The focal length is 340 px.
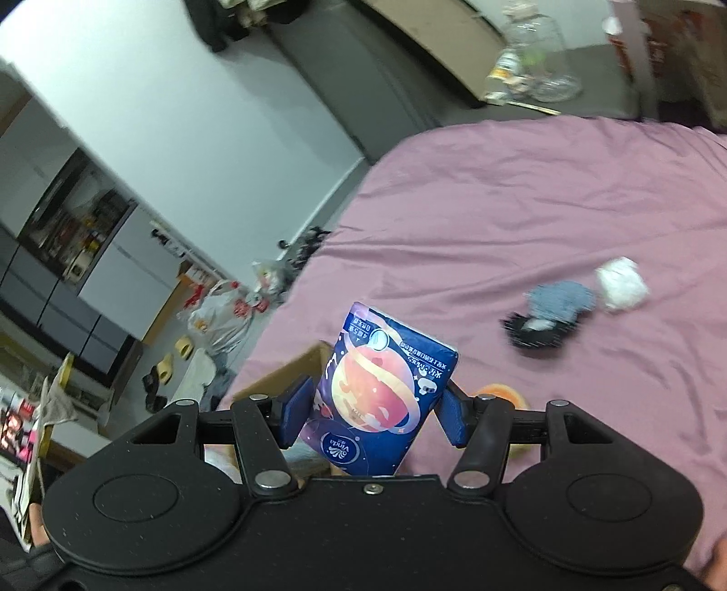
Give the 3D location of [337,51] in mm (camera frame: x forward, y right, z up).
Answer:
(1070, -142, 989)

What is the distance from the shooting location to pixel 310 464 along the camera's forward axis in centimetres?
29.4

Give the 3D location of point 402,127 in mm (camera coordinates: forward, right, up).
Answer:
(1307, 124, 740)

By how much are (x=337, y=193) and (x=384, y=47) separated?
102.9cm

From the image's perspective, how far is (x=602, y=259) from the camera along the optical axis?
26.5cm

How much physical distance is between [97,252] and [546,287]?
2.654m

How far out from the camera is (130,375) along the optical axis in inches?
83.51

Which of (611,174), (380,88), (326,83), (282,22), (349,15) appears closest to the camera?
(611,174)

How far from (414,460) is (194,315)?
4.178ft

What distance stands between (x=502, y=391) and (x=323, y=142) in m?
1.520

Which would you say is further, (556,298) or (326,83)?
(326,83)

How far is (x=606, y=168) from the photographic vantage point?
1.038ft

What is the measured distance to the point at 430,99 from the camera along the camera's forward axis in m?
0.637

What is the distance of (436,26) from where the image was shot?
60.2cm

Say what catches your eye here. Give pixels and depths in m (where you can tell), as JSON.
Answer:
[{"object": "purple bed sheet", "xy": [522, 196], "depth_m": 0.379}, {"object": "white wad", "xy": [621, 283], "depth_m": 0.226}, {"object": "blue tissue pack", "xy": [377, 396], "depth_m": 0.108}, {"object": "orange soft toy", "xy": [502, 393]}]

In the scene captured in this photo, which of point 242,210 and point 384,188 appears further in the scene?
point 242,210

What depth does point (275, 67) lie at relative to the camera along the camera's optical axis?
121.3 centimetres

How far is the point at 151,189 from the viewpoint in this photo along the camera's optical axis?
104.4 cm
